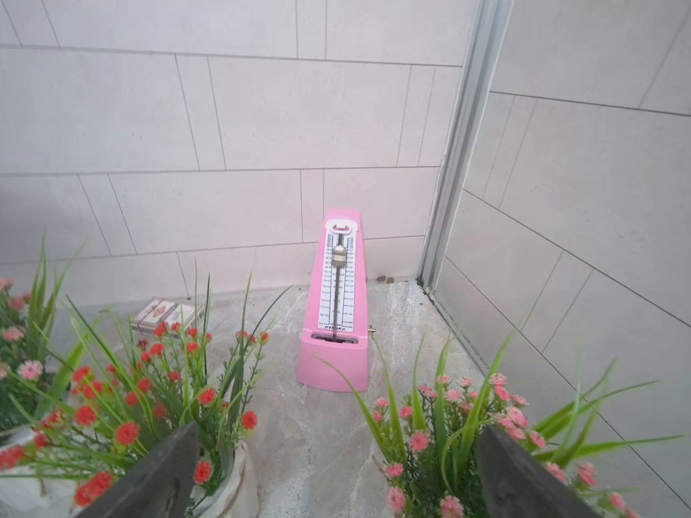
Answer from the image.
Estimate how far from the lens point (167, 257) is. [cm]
46.6 centimeters
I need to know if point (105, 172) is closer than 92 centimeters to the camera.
yes
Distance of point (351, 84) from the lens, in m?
0.428 meters
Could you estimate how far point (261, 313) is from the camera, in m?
0.472 meters
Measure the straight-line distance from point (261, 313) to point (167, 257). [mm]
173 millimeters
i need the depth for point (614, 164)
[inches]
10.9 inches
